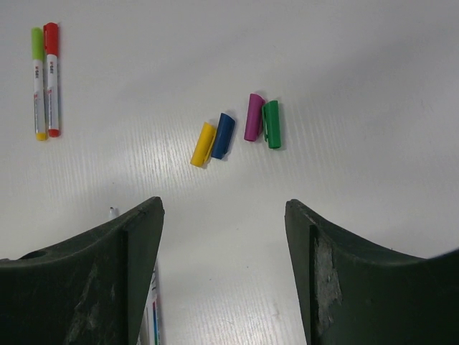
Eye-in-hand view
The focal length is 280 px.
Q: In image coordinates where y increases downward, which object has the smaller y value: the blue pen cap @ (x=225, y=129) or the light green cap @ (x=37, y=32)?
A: The light green cap
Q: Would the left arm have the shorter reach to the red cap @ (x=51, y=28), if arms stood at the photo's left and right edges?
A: Yes
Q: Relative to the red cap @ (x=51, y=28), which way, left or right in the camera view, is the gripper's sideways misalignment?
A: Right
